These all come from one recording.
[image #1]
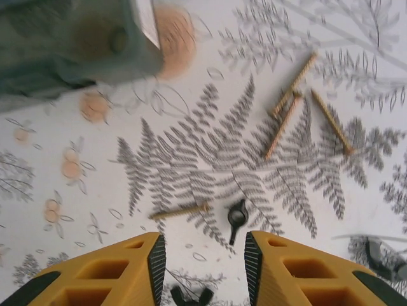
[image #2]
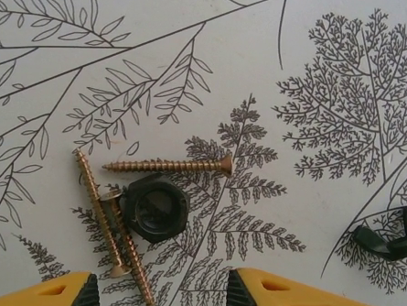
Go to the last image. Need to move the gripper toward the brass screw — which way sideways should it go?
left
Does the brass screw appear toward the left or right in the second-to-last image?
right
